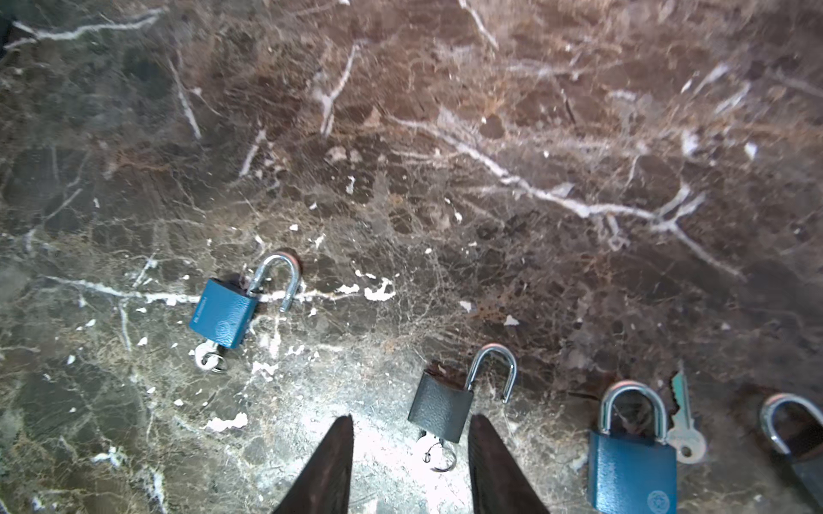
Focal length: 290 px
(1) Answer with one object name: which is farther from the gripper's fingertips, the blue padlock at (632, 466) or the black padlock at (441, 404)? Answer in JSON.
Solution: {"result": "blue padlock"}
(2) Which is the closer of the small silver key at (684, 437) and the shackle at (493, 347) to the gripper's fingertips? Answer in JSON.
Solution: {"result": "shackle"}
